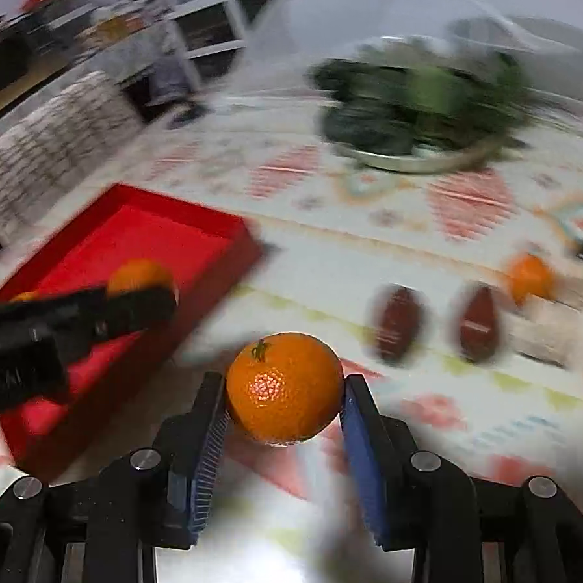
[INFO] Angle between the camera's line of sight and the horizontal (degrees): 45
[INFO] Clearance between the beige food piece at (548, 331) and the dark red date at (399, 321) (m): 0.050
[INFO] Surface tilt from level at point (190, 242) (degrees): 3
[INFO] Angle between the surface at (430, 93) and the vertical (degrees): 56
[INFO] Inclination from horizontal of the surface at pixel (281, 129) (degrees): 0
